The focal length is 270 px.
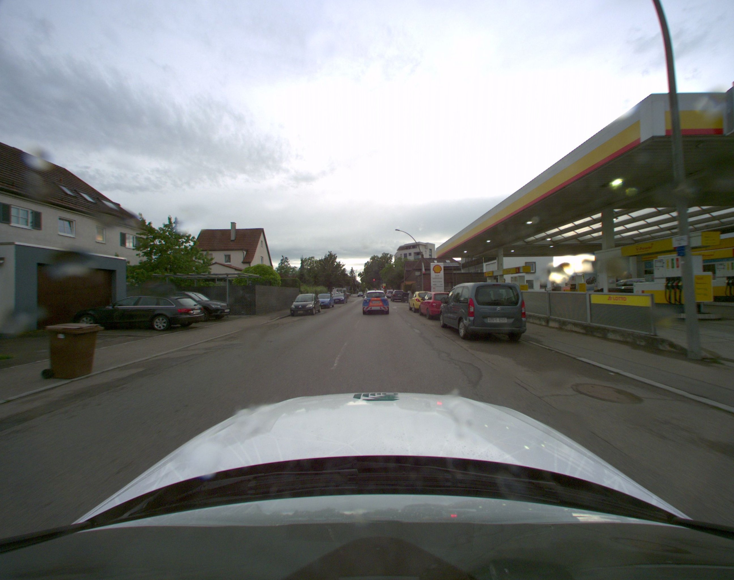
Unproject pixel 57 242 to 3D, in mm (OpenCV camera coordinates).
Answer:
(-21000, -3021, 18296)

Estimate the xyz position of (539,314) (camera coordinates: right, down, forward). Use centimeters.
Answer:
(687, 108, 1129)

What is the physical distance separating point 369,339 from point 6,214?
22899mm

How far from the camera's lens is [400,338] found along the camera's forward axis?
8760 millimetres

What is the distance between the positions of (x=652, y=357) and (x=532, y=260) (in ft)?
127

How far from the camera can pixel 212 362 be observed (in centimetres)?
644

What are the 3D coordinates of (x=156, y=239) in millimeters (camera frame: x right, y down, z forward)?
(-16489, -3663, 20979)

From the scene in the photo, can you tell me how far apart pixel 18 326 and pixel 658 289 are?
23.9 meters

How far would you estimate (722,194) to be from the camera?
11.8 meters

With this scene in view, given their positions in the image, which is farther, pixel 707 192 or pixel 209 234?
pixel 209 234

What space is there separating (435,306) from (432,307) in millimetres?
180

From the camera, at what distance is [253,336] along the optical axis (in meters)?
10.4

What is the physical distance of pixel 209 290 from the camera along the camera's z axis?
18.3 metres

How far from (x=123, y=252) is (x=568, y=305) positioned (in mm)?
31259

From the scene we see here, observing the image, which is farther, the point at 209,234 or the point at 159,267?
the point at 209,234

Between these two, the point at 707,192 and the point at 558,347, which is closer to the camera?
the point at 558,347

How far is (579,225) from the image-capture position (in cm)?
1766

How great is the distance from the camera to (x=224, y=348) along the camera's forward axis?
8284 mm

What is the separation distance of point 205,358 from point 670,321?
1408 cm

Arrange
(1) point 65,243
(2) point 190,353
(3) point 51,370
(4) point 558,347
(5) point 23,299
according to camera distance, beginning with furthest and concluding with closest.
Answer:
1. (1) point 65,243
2. (5) point 23,299
3. (2) point 190,353
4. (4) point 558,347
5. (3) point 51,370

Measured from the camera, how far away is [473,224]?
739 inches

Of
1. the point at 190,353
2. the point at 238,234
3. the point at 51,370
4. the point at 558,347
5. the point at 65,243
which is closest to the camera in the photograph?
the point at 51,370

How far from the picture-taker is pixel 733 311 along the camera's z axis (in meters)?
11.0
